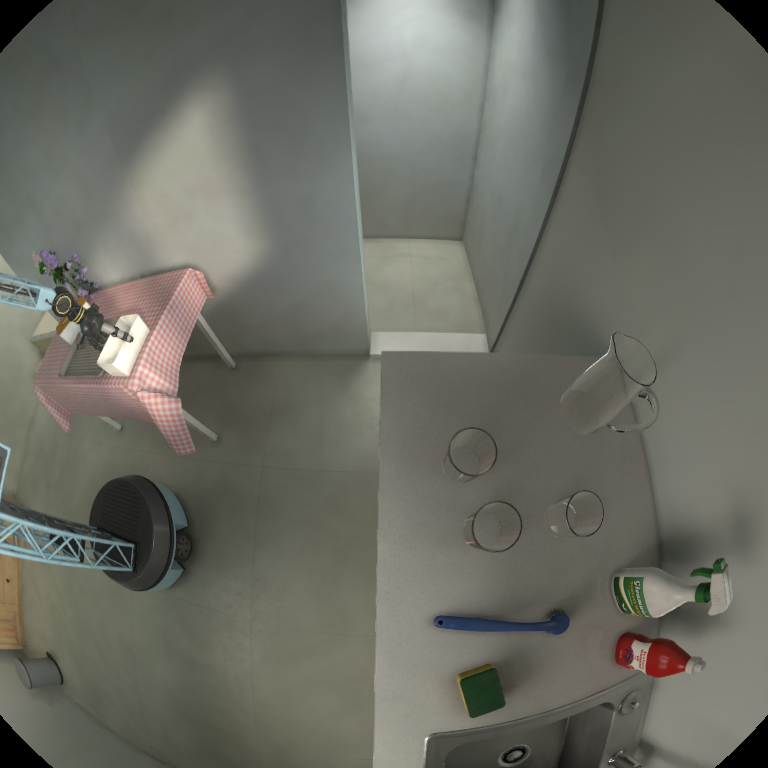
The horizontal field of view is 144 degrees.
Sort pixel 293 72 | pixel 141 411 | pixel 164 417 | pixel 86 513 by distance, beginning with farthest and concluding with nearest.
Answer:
1. pixel 86 513
2. pixel 141 411
3. pixel 164 417
4. pixel 293 72

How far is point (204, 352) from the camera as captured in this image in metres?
1.73

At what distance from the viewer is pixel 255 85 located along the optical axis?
20.58 inches

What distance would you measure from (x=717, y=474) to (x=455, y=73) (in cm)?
219.9

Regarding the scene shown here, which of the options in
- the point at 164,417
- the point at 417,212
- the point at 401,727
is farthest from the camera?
the point at 417,212

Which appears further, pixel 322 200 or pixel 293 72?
pixel 322 200

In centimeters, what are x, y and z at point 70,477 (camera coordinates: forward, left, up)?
(132.1, 231.6, -69.1)

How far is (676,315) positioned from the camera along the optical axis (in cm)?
41.7

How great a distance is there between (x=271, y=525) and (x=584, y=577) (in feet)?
4.31

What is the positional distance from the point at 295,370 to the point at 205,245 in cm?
87.3

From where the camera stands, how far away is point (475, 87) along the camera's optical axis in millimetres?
1186

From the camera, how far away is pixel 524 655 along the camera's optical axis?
345 mm

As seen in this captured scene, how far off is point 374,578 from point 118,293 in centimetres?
185.7

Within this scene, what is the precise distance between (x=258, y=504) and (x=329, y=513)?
0.36m

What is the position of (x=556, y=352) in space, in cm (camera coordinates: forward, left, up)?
(97.8, -62.2, 11.4)

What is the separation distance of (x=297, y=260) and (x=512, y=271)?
0.98 m

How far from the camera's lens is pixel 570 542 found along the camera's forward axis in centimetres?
44.4

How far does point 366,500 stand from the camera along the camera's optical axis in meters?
1.36

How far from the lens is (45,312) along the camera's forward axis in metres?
1.64

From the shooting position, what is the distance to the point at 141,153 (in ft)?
2.02

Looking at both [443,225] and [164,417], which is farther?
[443,225]

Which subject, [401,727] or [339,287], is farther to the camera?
[339,287]

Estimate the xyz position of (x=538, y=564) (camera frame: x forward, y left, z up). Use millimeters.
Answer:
(431, -276, -322)
